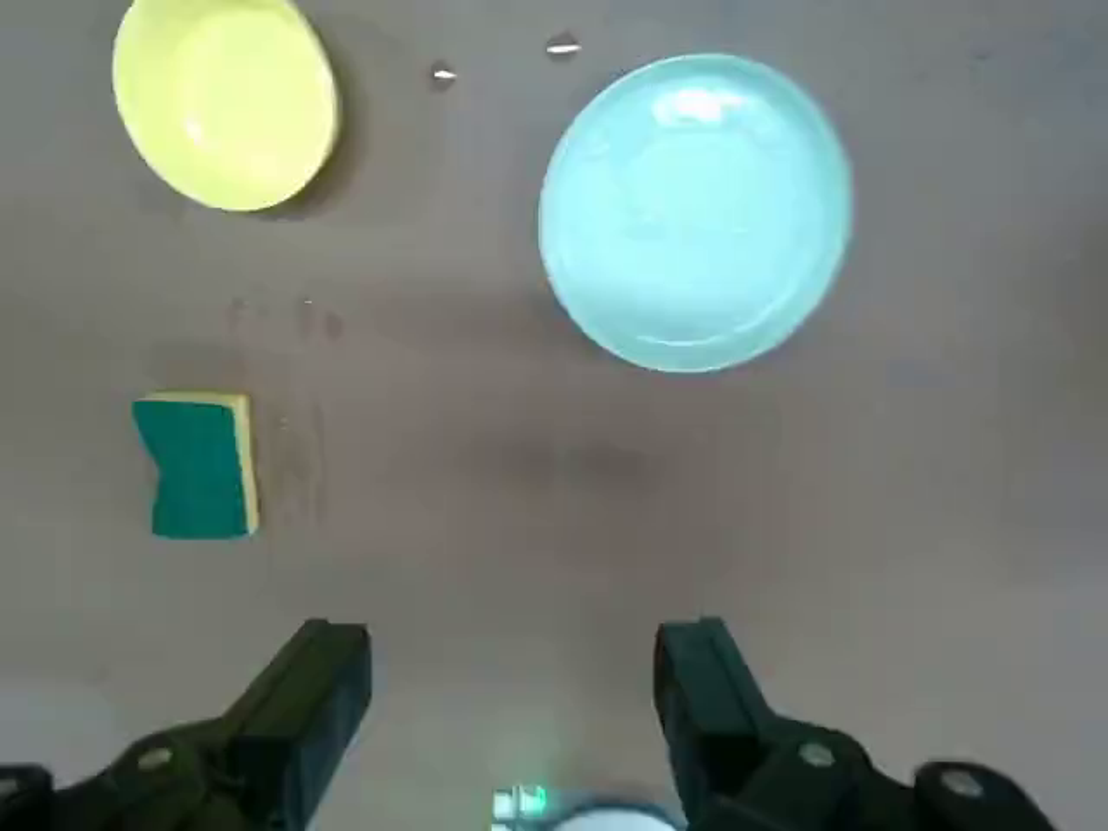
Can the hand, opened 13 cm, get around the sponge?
yep

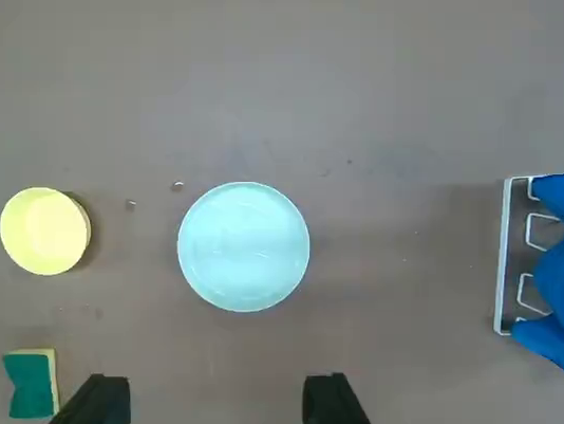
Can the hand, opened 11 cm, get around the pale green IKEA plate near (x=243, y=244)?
nope

